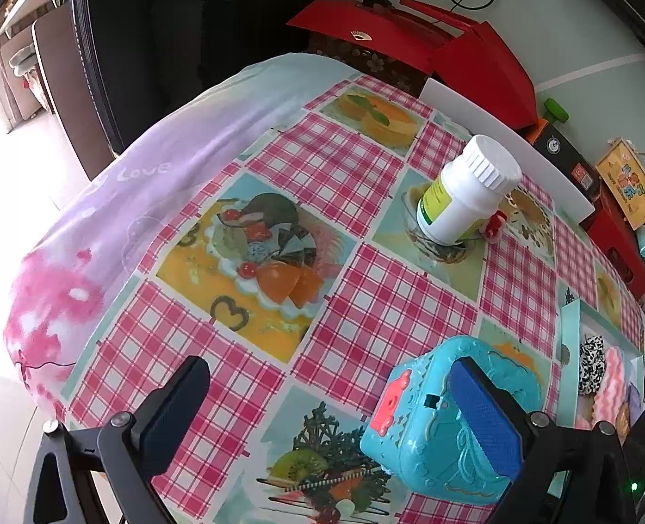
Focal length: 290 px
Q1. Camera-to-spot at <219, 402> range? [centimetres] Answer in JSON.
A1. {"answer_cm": 15.5}

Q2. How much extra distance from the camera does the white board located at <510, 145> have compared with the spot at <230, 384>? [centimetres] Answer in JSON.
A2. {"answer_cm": 22.2}

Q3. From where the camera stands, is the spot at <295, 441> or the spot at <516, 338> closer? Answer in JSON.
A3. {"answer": "spot at <295, 441>"}

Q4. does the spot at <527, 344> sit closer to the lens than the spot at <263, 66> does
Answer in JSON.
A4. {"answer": true}

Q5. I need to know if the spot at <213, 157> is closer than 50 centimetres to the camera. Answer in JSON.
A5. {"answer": true}

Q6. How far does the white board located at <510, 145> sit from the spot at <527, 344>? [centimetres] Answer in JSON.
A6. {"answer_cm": 35.2}

